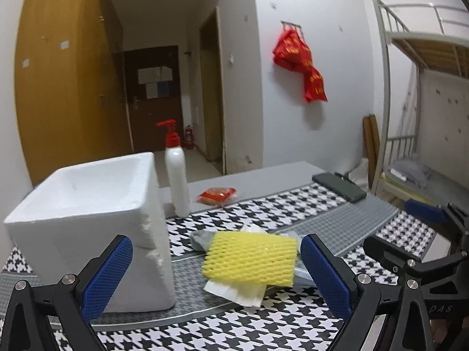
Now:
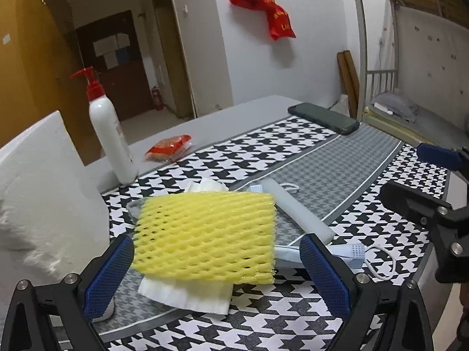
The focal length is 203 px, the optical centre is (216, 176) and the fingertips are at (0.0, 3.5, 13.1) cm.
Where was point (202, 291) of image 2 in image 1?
[246, 292]
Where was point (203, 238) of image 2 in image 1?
[255, 258]
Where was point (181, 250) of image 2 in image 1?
[241, 264]
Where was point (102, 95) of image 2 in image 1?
[178, 145]
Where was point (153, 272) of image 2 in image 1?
[219, 276]
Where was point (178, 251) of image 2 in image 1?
[239, 264]
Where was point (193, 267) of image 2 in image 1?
[248, 274]
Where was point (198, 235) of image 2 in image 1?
[252, 256]
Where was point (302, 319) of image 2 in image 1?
[305, 317]
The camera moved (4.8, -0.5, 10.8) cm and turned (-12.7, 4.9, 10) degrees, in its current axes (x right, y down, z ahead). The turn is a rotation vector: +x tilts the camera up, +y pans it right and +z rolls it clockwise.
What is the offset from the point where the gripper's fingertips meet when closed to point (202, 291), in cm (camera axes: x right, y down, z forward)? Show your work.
Match in image 1: (246, 292)
Lens distortion: too large to triangulate
Depth by eye ≈ 13.7 cm
Right of the camera ≈ -1.0 cm
Down from the camera ≈ 8.9 cm
From the fingertips = (right, down, depth) - fingertips = (-1.0, 8.9, 13.7) - (0.0, 3.5, 13.1) = (-1.0, 5.4, 0.6) cm
Between the fingers? no
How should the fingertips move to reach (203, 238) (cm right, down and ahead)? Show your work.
Match in image 1: (255, 258)
Lens distortion: too large to triangulate
Depth by eye ≈ 13.5 cm
Right of the camera ≈ -0.9 cm
Down from the camera ≈ 4.3 cm
From the fingertips = (right, down, depth) - fingertips = (-0.9, 4.3, 13.5) - (0.0, 3.5, 13.1) = (-0.9, 0.8, 0.4) cm
Between the fingers? yes
